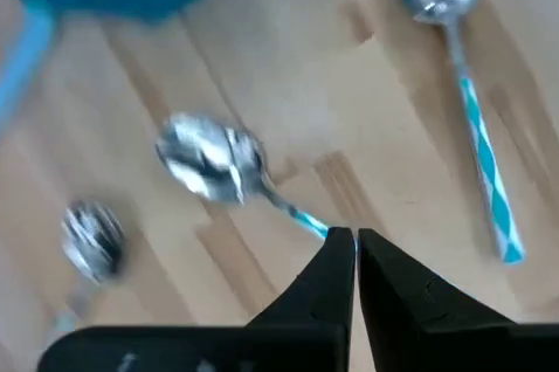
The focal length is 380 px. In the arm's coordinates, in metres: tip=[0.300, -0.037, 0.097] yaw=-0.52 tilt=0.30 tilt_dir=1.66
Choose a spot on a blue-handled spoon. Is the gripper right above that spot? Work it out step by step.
Blue-handled spoon: at (234, 177)
Spot straight below the gripper: (376, 197)
Gap right in the image ~ -0.078 m
Gap up in the image ~ 0.011 m
Image right, in the arm's axes = (cos(yaw), sin(yaw)) = (cos(-0.52), sin(-0.52)) = (0.868, -0.497)
Image up, in the arm's axes = (-sin(yaw), cos(yaw)) = (0.497, 0.868)
Move = gap right * image right + gap up * image up = -0.078 * (0.868, -0.497) + 0.011 * (0.497, 0.868) = (-0.062, 0.048) m
Goal = tip + move = (0.300, -0.037) + (-0.062, 0.048) = (0.238, 0.011) m
Distance to move = sqrt((-0.062)**2 + 0.048**2) = 0.078 m
Lined up (within 0.02 m)? 0.078 >= 0.02, so no
